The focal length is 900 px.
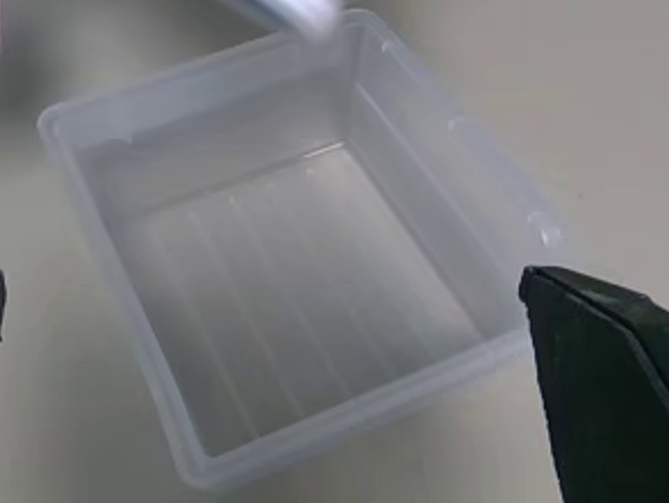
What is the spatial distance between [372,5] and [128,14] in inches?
3.55

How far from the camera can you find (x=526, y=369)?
0.240m

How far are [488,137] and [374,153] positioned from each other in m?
0.036

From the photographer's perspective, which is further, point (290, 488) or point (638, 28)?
point (638, 28)

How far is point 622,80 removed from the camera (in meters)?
0.310

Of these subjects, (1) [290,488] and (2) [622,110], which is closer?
(1) [290,488]

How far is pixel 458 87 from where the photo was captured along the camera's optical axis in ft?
0.995

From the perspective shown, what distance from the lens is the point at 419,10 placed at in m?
0.330

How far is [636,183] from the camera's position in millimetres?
280

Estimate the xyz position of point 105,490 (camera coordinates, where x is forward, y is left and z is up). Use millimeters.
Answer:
(211, 55, -58)

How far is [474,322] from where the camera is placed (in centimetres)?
24.6

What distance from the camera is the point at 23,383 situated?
228 mm

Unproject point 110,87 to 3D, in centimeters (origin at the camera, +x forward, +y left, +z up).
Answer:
(30.2, 7.8, 5.7)

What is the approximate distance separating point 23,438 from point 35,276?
5.2cm

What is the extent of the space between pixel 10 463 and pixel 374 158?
5.46 inches

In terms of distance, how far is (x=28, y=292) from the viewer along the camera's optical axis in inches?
9.69

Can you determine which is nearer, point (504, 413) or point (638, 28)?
point (504, 413)

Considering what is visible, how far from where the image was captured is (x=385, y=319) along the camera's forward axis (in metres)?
0.245

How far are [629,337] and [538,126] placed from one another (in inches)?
7.72

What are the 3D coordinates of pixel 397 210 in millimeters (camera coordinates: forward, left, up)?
(268, -17, 12)

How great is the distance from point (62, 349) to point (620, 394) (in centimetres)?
16.7
